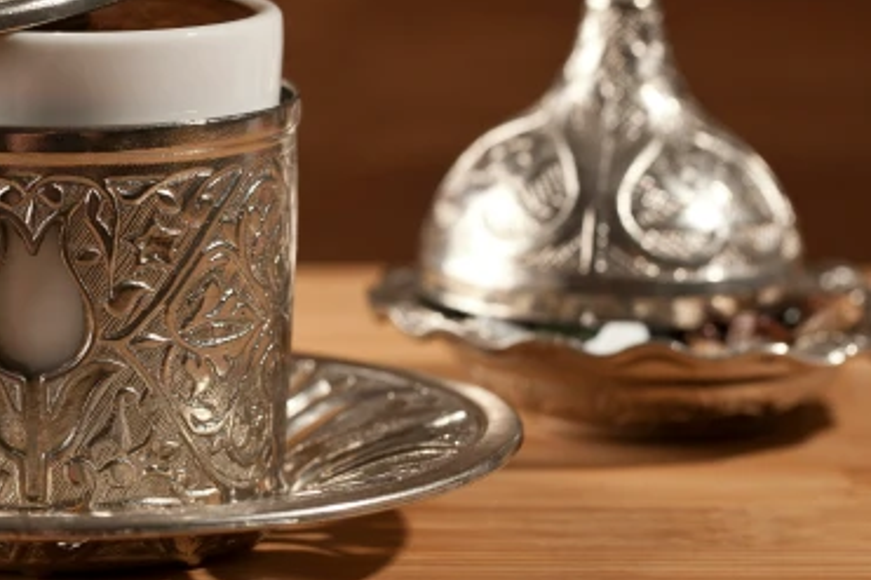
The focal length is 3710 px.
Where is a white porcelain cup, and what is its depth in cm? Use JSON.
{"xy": [80, 92], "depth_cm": 47.1}
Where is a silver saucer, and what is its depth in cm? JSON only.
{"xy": [320, 470], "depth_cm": 51.8}
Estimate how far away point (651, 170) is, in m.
0.584
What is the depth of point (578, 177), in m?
0.584
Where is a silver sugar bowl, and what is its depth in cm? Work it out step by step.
Location: (635, 247)
Opposite edges: (484, 135), (818, 393)
Span in the image = sqrt((818 - 484)^2 + (393 - 135)^2) = 422 px
Real span ≈ 6.6 cm
Distance = focal length * real span / span in the image = 3710 * 6.6 / 422 = 58.0 cm
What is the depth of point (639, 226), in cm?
57.6
